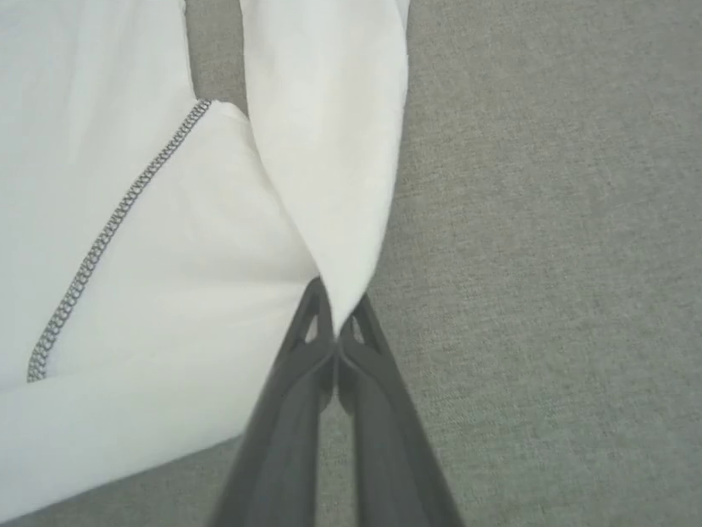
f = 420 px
Looking through the camera, the point at (73, 92) is about 0.220 m away.
When the point at (206, 5) and the point at (389, 71) are compared by camera distance, the farther is the point at (206, 5).
Measured from the camera, the point at (456, 446) is 0.140 m away.
Relative to the camera, the point at (621, 124) sits at a depth of 0.180 m.
Measured from the camera, the point at (556, 196) is 0.174 m away.
Relative to the camera, the point at (143, 219) sits at a depth of 0.196 m.
